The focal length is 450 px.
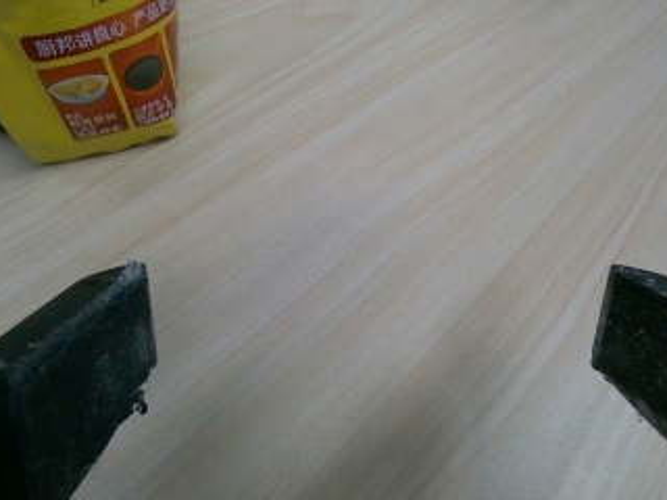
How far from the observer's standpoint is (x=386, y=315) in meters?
0.138

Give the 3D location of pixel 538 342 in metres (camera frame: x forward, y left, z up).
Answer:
(0.140, -0.064, -0.029)

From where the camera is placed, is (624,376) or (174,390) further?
(174,390)

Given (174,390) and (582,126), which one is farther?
(582,126)

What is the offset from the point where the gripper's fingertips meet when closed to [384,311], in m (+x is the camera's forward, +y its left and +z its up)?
(0.026, -0.006, -0.011)

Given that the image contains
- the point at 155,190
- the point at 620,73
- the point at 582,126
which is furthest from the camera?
the point at 620,73

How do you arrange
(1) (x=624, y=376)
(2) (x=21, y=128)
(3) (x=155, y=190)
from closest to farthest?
(1) (x=624, y=376)
(2) (x=21, y=128)
(3) (x=155, y=190)

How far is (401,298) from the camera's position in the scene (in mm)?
142

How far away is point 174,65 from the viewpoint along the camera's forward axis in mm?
139

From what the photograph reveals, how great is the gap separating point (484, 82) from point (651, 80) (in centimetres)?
9.3

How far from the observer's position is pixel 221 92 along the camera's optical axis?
17.9 cm

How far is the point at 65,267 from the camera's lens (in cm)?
13.3

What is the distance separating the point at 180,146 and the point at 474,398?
5.05 inches

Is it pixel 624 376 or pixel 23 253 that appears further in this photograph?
pixel 23 253

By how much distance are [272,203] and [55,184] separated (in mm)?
71

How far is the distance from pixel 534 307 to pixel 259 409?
0.302 feet

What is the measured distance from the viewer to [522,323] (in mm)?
143

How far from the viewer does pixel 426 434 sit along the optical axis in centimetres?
12.1

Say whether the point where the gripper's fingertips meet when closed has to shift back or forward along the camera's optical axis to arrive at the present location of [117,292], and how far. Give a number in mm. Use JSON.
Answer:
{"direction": "back", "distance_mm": 40}

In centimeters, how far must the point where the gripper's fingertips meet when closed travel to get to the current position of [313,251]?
3.8

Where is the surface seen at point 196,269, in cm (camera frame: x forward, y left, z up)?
(13.8, 4.2, -0.6)

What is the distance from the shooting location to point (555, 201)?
0.173 meters

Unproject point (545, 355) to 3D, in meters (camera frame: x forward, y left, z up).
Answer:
(0.138, -0.065, -0.032)

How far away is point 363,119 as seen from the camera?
0.597 ft

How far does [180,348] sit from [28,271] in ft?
0.168

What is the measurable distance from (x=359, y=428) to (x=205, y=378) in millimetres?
43

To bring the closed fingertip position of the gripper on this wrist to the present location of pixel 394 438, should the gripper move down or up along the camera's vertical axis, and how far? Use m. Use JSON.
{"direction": "down", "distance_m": 0.043}
